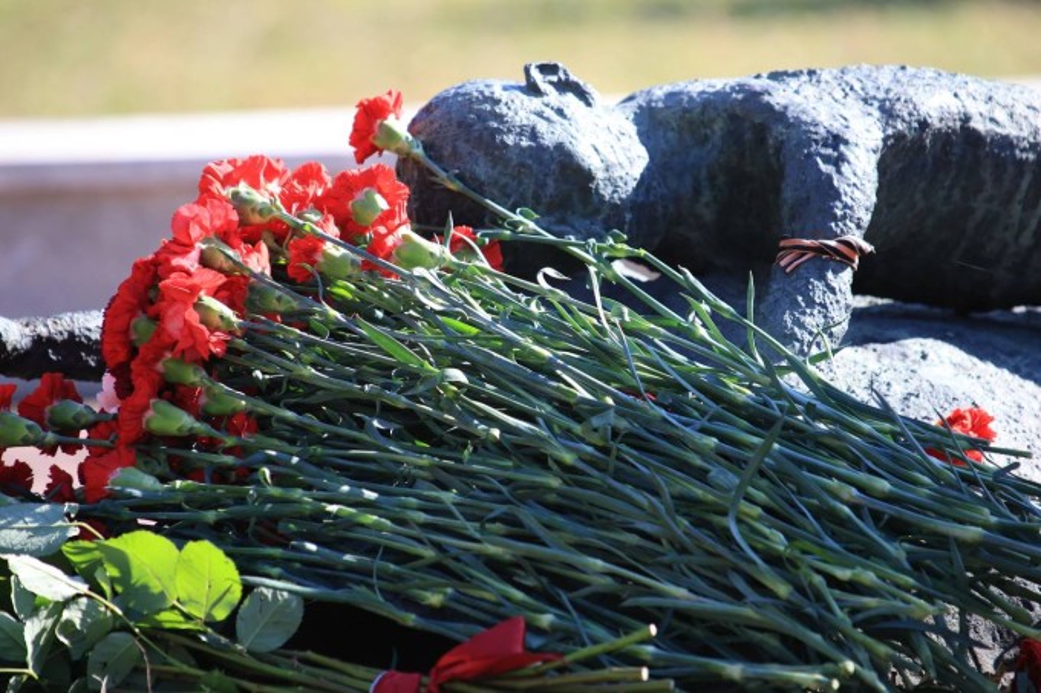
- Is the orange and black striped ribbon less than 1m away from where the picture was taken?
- No.
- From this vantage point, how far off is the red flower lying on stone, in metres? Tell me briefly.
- The red flower lying on stone sits about 1.38m away.
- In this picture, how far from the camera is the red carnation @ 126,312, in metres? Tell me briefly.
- Around 1.27m.
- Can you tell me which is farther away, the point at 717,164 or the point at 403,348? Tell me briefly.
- That would be the point at 717,164.
